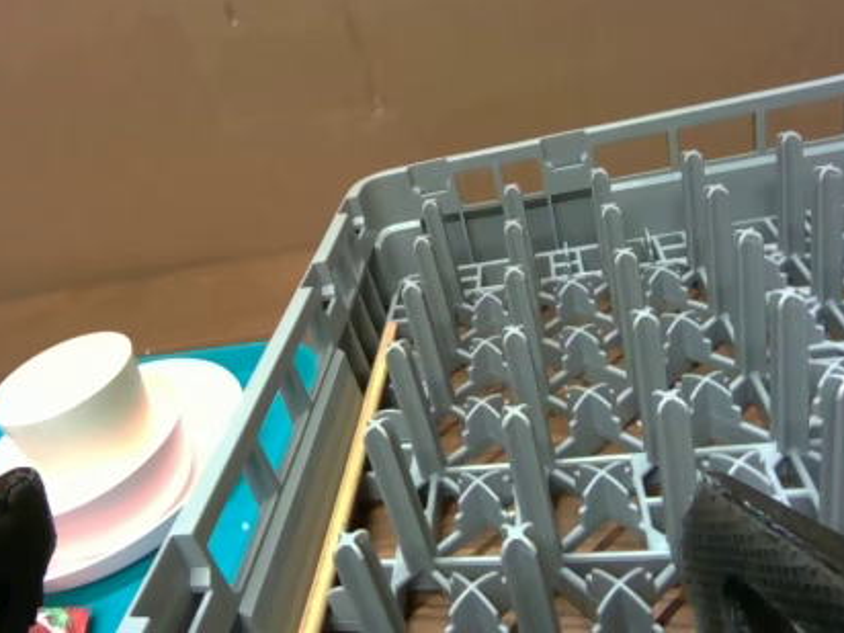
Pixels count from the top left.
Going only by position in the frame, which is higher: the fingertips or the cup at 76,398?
the cup at 76,398

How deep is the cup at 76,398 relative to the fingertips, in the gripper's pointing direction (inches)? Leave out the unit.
7.9

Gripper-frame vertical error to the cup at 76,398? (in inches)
down: 5.1

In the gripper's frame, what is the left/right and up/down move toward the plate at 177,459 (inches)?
left: 4.1 and down: 7.1

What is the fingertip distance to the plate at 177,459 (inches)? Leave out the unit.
11.7

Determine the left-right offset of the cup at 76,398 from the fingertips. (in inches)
left: 5.7

